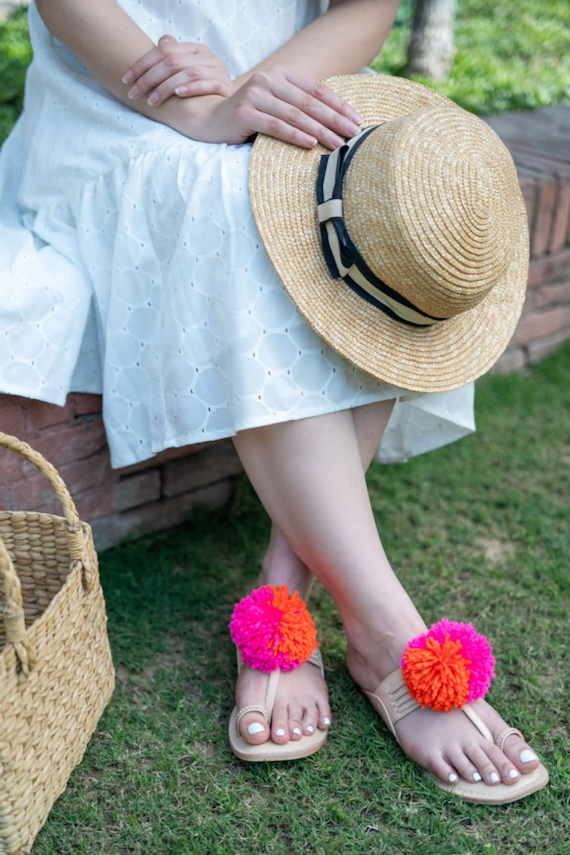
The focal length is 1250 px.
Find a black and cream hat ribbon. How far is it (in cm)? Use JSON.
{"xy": [344, 244], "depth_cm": 117.1}
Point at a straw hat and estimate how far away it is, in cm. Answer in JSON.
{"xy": [400, 236], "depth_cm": 114.5}
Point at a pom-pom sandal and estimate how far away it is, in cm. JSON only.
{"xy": [450, 691], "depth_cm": 117.8}
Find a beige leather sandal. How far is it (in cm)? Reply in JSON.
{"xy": [267, 709], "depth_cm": 122.7}
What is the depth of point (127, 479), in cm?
150.1
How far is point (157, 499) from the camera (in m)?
1.558
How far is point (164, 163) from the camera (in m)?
1.259
